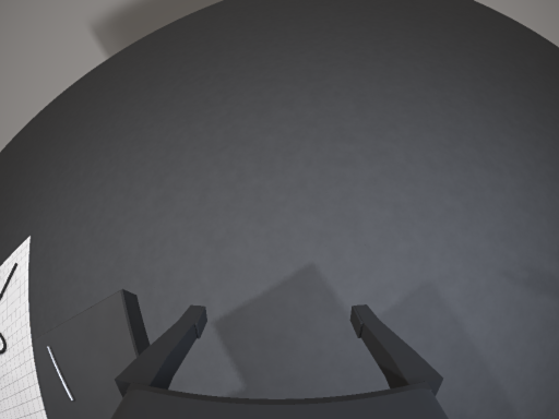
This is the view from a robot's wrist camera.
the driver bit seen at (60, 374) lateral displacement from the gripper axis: 0.250 m to the left
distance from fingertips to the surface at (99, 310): 0.215 m
